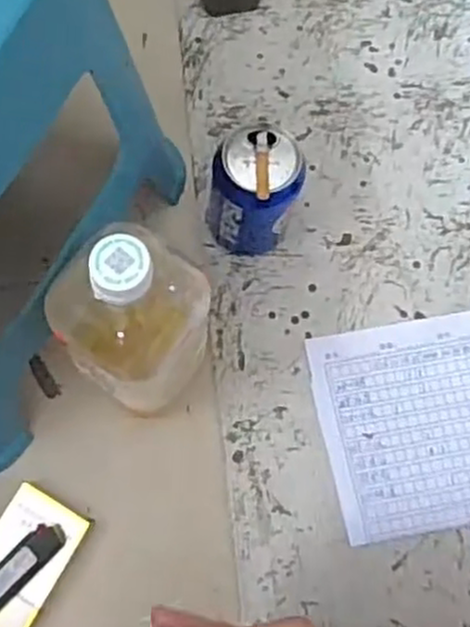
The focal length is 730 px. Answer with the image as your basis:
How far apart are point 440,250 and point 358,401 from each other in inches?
5.65

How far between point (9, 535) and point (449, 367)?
1.123ft

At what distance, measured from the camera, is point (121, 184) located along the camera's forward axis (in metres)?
0.469

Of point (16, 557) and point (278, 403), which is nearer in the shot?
point (16, 557)

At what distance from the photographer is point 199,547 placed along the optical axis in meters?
0.537

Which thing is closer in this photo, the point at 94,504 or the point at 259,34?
the point at 94,504

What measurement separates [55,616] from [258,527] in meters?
0.151

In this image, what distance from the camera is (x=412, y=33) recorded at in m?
0.660

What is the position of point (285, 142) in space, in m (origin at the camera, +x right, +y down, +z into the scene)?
(0.034, -0.119, 0.500)

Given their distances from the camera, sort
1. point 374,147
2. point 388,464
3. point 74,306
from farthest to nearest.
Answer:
point 374,147
point 388,464
point 74,306

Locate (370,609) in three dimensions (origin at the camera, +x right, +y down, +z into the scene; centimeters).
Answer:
(9.2, 20.1, 53.1)

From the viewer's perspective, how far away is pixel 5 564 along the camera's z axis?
49.6 centimetres

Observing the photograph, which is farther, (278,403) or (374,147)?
(374,147)

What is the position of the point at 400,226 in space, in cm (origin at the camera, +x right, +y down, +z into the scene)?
(13.5, -7.3, 60.8)

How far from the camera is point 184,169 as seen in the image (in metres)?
0.608

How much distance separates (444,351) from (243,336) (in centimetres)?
15.5

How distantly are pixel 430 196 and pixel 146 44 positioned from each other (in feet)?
0.930

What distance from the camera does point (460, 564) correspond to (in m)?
0.544

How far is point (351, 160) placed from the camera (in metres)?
0.622

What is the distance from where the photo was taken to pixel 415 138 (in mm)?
633

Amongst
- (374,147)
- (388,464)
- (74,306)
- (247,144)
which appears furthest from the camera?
(374,147)

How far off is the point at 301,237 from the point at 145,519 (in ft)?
0.812

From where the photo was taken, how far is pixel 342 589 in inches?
20.99
